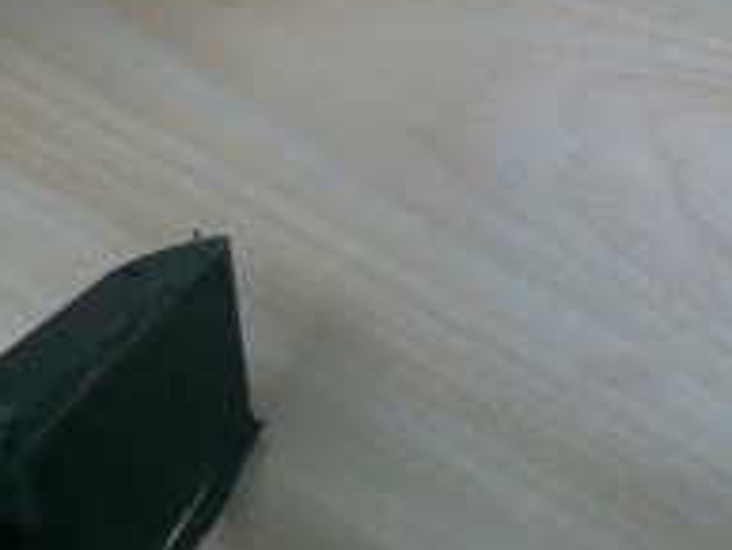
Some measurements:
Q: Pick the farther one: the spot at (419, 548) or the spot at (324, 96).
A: the spot at (324, 96)
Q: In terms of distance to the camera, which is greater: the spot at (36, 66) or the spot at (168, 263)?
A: the spot at (36, 66)
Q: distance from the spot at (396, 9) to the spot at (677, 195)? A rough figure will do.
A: 5 cm
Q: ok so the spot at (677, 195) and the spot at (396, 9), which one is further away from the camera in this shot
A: the spot at (396, 9)
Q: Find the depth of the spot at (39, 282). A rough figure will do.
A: 12 cm
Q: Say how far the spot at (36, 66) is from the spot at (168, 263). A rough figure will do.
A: 7 cm
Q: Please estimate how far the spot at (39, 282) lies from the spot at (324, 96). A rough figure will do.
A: 4 cm
